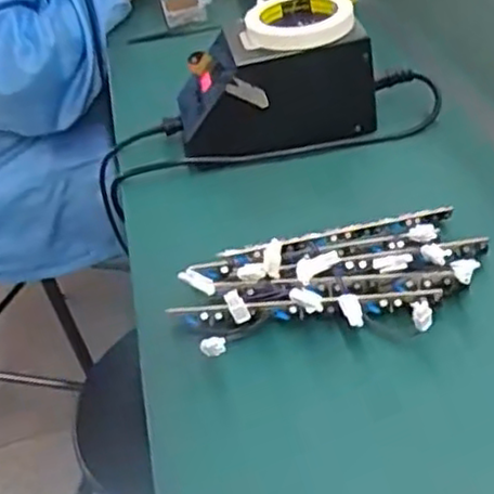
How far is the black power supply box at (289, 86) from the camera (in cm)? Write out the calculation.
Edges: (177, 97), (375, 96)
Real size ≈ 19.4 cm
Apparent size = √((375 − 177)² + (97 − 96)²) = 198 px
Focal length ≈ 730 px
Depth = focal length × real size / apparent size = 730 × 19.4 / 198 = 71.5 cm
